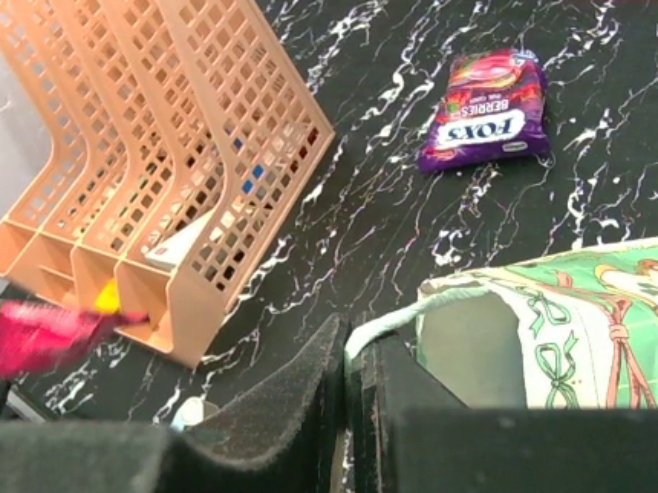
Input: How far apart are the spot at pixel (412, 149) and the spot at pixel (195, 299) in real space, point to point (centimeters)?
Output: approximately 27.9 cm
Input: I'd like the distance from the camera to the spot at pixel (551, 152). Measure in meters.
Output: approximately 0.576 m
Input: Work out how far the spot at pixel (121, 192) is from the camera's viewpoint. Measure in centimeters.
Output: approximately 71.5 cm
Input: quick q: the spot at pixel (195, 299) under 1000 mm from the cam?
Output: yes
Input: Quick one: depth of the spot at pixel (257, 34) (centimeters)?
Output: approximately 60.7 cm
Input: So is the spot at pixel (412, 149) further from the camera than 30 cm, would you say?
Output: yes
